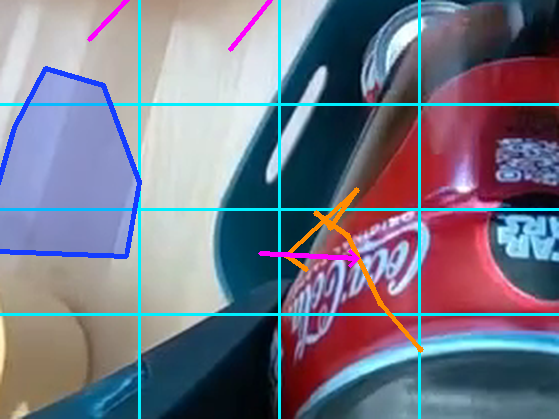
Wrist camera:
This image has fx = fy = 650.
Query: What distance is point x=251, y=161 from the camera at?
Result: 28.6 cm
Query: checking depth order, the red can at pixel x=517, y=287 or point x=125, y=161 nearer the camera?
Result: The red can at pixel x=517, y=287
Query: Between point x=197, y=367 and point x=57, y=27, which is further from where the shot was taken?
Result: Point x=57, y=27
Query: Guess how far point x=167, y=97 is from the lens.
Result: 41.3 cm
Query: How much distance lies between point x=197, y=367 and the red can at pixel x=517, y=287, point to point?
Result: 3.8 cm
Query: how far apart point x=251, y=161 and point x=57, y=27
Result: 21.1 cm
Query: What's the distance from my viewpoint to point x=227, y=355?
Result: 8.3 cm
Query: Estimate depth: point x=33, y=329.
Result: 30.8 cm
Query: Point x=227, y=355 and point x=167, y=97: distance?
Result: 34.6 cm
